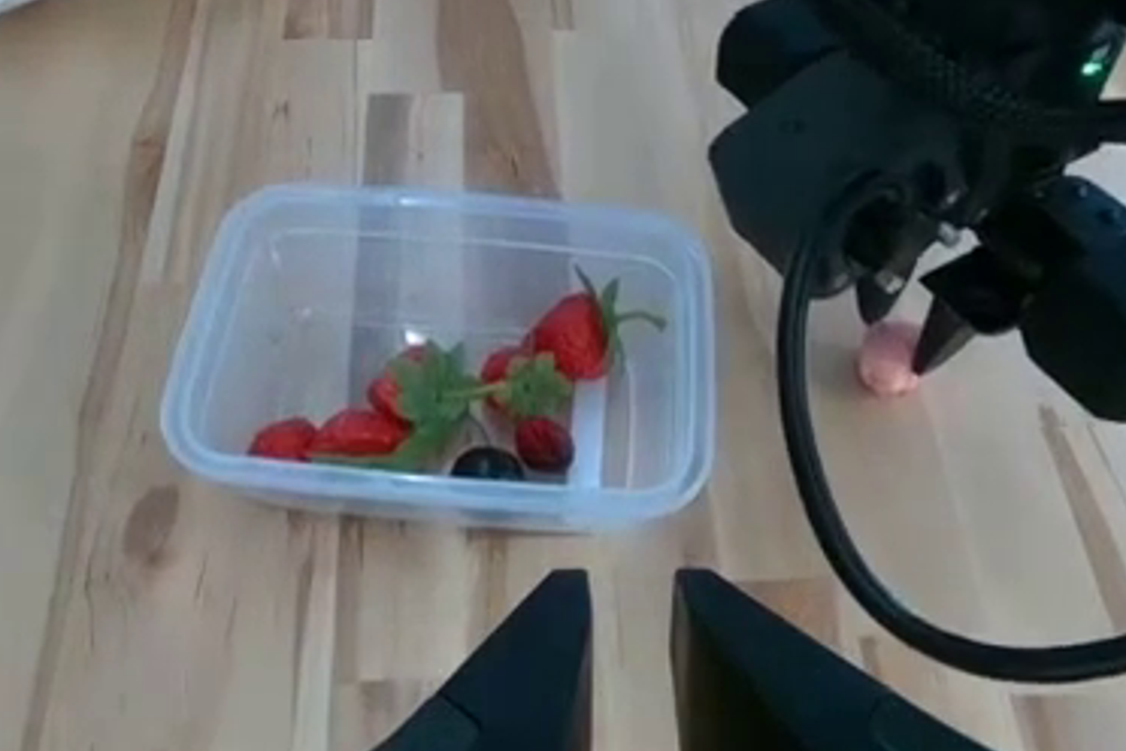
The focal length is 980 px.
Q1. How far off is the container near (358,274) from whoever took this picture?
A1. It's 386 mm away.

Q2. Tell me how far into the scene the dark cherry near (485,464) sits, measured from the camera.
A2. Its depth is about 333 mm.

Q3. How wide is the container near (358,274) from the gripper's point of view?
A3. Looks like 172 mm.

